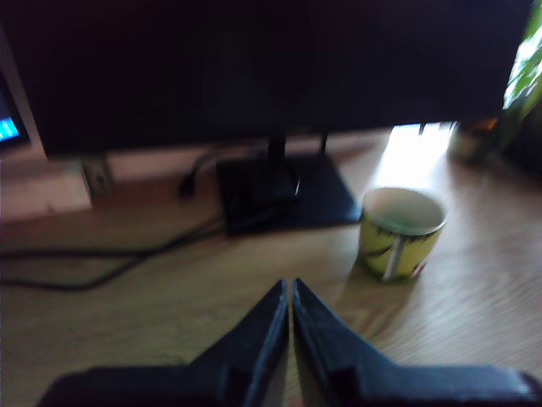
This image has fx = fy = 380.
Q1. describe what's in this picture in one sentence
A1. A dim, blurry view of a wooden desk with a black monitor on a stand, a yellow-green and white cup, some black cables, and dark gripper fingers at the bottom edge.

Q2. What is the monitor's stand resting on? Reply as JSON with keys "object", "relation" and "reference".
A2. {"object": "monitor stand", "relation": "on", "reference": "wooden desk"}

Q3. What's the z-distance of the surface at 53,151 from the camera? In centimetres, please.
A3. ~41.1 cm.

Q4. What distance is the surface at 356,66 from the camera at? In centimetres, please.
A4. ~41.5 cm.

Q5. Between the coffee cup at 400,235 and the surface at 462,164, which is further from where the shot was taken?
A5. The surface at 462,164.

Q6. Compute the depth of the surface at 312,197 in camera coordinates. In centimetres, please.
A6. ~52.2 cm.

